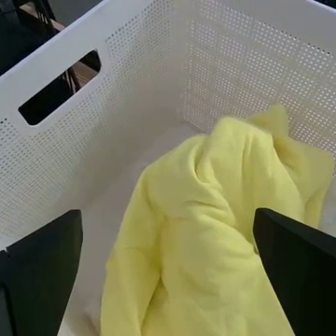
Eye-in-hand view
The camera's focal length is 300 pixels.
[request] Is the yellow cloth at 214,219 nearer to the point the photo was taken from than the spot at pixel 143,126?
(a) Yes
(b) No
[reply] a
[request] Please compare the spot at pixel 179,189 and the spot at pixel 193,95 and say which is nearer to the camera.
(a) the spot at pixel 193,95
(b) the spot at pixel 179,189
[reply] b
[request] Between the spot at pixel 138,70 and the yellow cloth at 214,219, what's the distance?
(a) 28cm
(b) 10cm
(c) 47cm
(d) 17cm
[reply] d
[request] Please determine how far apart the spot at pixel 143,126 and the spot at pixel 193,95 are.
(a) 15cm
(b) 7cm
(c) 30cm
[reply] b
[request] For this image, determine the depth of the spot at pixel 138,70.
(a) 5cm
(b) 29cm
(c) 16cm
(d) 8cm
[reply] b
